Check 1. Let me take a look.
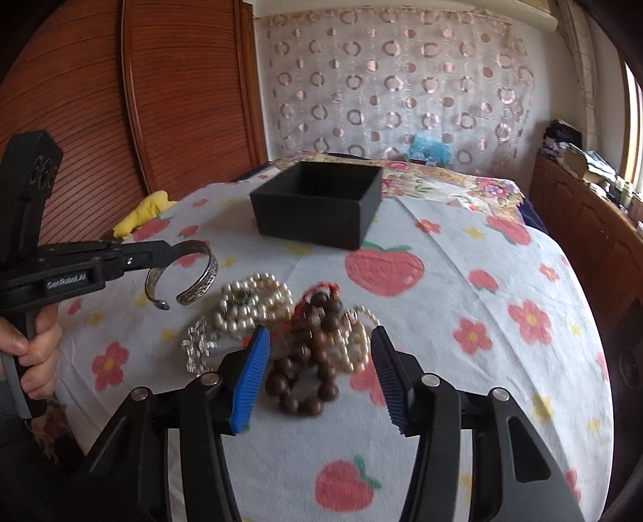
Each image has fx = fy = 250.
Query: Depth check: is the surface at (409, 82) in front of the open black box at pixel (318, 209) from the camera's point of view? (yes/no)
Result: No.
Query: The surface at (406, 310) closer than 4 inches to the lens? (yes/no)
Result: No.
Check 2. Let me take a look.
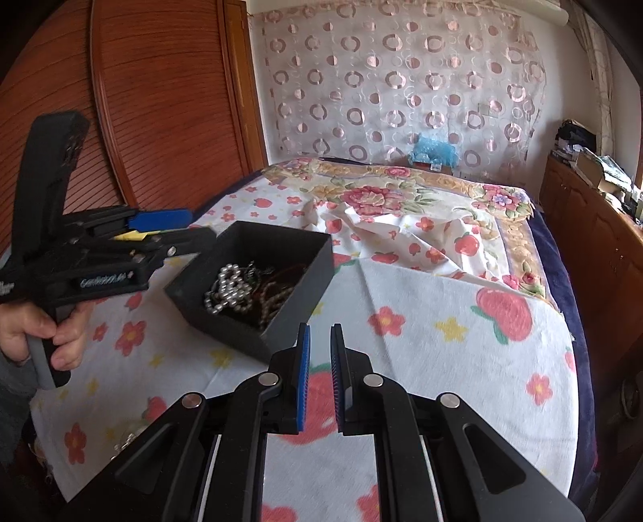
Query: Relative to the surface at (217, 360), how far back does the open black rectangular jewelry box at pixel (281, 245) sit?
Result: 2.5 inches.
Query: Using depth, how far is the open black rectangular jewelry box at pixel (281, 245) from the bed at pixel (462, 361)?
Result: 8.7 inches.
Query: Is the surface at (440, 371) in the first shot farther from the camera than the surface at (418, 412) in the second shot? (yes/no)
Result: Yes.
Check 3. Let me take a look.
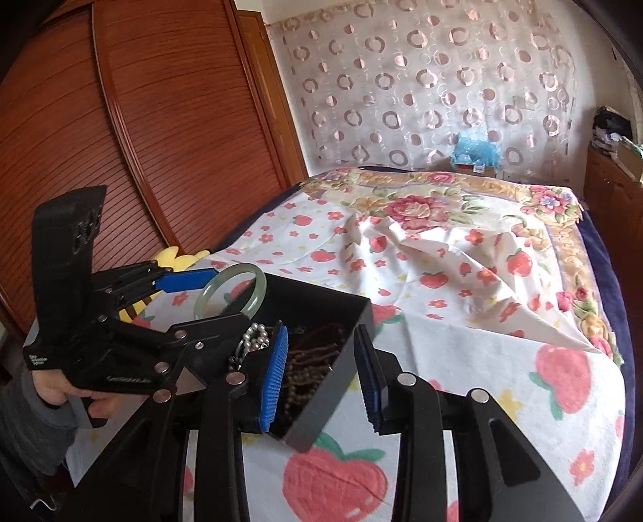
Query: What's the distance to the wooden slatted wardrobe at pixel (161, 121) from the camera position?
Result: 25.6 inches.
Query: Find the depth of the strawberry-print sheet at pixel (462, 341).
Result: 7.7 inches.
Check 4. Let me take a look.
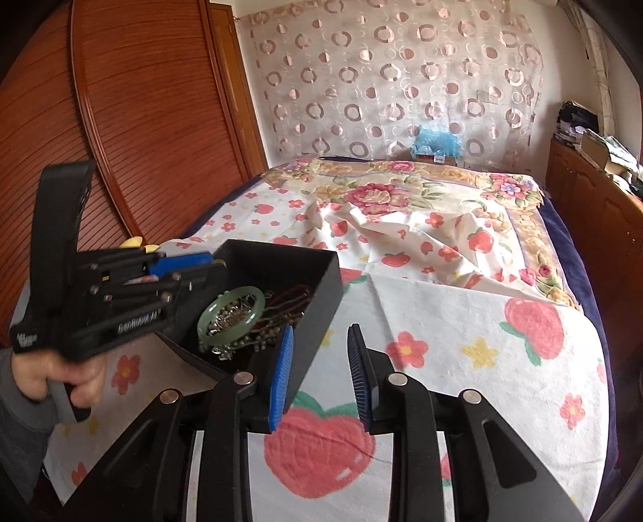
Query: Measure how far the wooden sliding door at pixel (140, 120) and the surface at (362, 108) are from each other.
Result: 60.6 inches.
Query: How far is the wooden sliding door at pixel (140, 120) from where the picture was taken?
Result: 24.0 inches.
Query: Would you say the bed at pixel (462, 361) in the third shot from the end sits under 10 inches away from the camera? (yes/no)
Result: Yes.
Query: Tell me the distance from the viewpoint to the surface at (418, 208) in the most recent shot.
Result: 33.6 inches.
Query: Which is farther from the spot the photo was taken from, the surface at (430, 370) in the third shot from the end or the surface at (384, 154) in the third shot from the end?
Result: The surface at (384, 154) in the third shot from the end.
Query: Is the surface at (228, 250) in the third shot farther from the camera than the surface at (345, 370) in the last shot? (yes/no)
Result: Yes.
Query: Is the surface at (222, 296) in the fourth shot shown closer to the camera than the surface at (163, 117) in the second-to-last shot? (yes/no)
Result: Yes.
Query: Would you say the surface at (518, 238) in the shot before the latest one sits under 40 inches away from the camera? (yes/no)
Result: Yes.
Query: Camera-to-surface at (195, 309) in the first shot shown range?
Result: 8.2 inches.
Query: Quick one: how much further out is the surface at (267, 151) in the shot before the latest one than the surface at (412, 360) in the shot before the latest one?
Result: 37.4 inches.
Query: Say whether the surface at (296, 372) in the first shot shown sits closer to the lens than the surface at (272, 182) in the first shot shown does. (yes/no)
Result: Yes.
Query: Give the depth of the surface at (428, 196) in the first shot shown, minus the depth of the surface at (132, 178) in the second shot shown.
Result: 12.6 inches.
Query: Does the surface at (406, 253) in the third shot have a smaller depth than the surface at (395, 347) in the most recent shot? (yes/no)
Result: No.
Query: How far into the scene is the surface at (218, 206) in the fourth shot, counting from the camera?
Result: 38.9 inches.
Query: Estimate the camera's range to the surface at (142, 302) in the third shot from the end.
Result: 10.9 inches.
